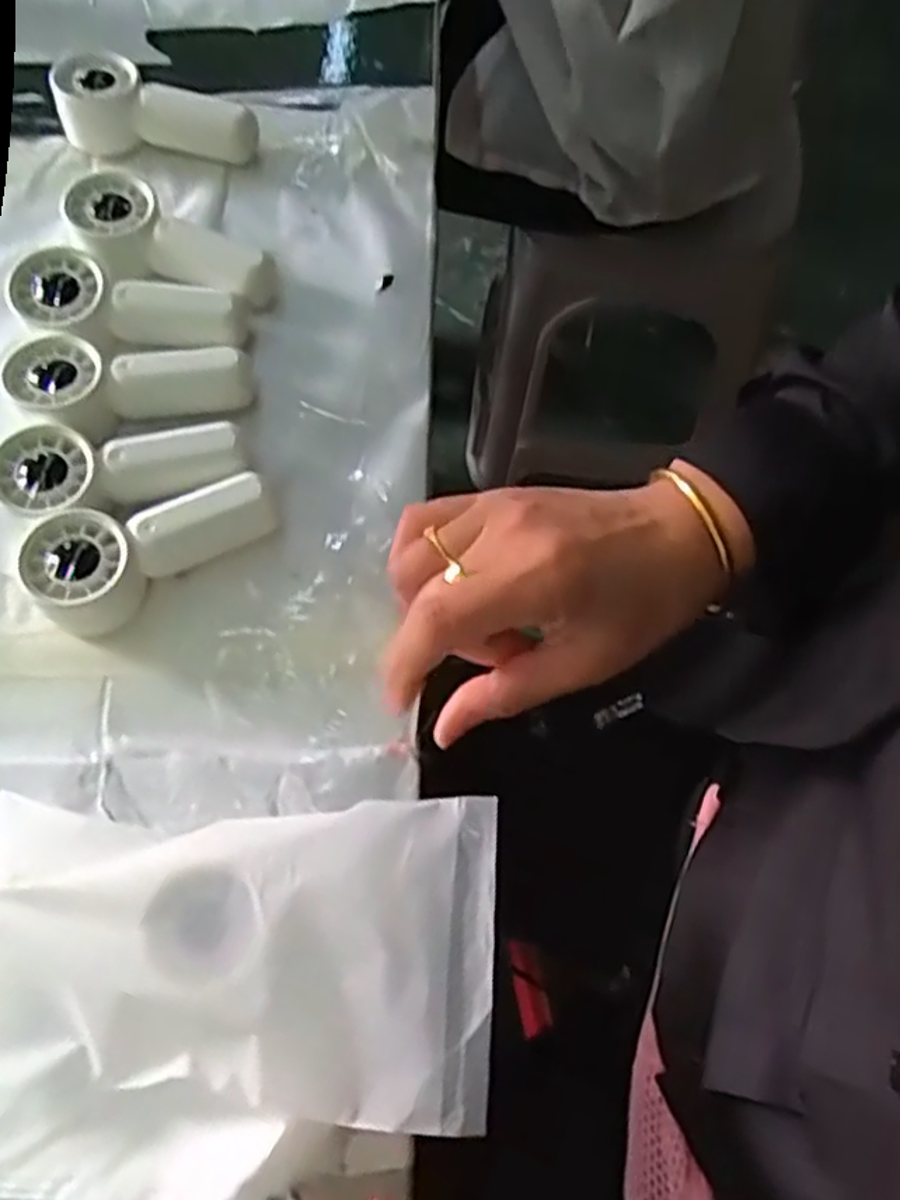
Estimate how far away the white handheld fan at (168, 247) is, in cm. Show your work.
Edge pixels: (66, 189), (266, 308)
Real size ~ 12.0 cm
Apparent size = sqrt((266 - 66)**2 + (308 - 189)**2) = 233 px
Focal length ~ 890 px
Depth = focal length * real size / apparent size = 890 * 12.0 / 233 = 45.8 cm
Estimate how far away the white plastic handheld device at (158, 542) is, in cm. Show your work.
Edge pixels: (38, 607), (253, 472)
Real size ~ 11.3 cm
Apparent size = sqrt((253 - 38)**2 + (607 - 472)**2) = 254 px
Depth = focal length * real size / apparent size = 890 * 11.3 / 254 = 39.6 cm
